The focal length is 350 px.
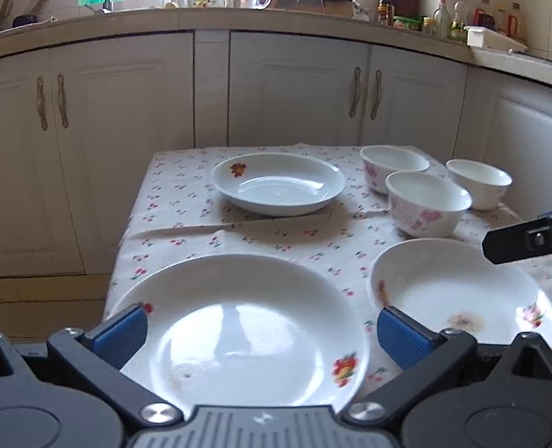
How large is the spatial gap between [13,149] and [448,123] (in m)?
1.304

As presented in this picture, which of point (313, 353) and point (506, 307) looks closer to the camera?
point (313, 353)

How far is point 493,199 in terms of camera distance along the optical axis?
452mm

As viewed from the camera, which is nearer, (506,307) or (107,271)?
(506,307)

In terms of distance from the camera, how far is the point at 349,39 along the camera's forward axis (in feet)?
2.704

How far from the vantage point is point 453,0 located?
3.401 ft

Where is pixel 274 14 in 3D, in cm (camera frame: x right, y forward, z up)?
(-0.1, 72.5, 49.0)

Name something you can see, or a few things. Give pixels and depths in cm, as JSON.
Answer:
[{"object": "crowded counter", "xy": [267, 16], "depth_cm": 72.5}, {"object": "cherry-print tablecloth", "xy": [262, 239], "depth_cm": 38.9}]

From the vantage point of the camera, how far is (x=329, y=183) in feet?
1.626

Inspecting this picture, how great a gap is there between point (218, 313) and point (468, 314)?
22.3 cm

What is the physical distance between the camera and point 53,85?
70.3 centimetres

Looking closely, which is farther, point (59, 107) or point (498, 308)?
point (59, 107)

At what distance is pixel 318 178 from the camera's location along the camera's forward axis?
0.517m

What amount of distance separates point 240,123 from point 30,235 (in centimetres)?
70.5

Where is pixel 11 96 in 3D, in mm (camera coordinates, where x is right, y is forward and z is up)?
(-675, 676, 332)

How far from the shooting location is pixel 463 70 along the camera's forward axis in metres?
0.944

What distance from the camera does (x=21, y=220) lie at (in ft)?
2.762

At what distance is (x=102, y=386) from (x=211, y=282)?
229 mm
